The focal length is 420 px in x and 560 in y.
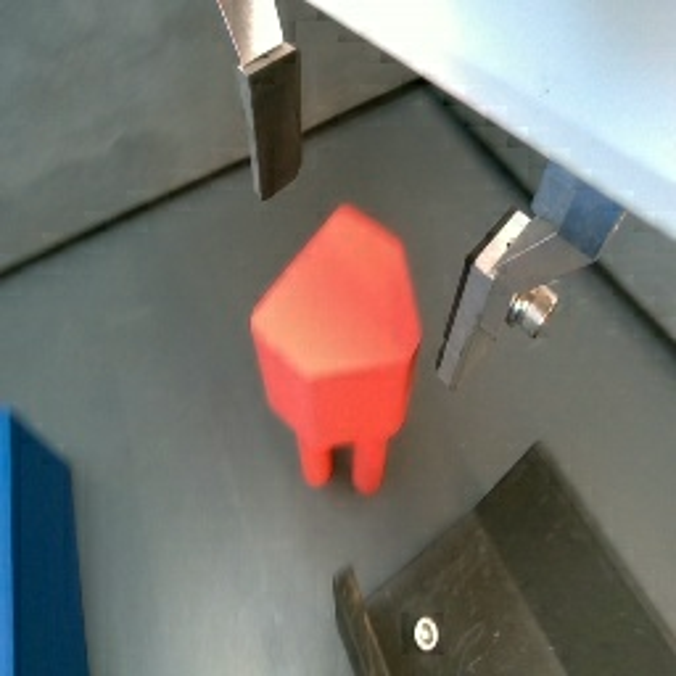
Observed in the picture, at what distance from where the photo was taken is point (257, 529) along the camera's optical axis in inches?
8.12

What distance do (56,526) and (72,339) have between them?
10.3 cm

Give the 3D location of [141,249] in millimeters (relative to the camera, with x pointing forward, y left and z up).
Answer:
(293, 134, 49)

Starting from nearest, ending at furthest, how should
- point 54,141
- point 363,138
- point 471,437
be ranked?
point 471,437
point 54,141
point 363,138

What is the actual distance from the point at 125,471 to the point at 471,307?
0.639 ft

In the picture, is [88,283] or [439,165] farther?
[439,165]

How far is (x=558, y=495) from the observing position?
0.174 m

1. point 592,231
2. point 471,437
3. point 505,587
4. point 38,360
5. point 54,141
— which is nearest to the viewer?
point 592,231

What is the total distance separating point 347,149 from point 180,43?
135mm

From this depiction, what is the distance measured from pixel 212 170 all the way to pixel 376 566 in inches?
9.67

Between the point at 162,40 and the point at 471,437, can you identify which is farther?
the point at 162,40

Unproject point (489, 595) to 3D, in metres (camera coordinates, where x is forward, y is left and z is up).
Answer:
(0.184, -0.071, -0.085)

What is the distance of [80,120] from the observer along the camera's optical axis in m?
0.283

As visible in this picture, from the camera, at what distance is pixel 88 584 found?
0.647ft

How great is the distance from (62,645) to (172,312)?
14.7cm

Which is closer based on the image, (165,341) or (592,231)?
(592,231)

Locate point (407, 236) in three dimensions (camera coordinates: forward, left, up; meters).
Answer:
(0.291, -0.055, 0.055)

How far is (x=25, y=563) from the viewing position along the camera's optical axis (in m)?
0.161

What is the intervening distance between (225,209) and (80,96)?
4.35 inches

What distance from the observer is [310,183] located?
1.045 feet

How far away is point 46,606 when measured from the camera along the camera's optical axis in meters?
0.166

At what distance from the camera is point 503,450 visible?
0.220 metres

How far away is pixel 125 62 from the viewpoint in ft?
0.937
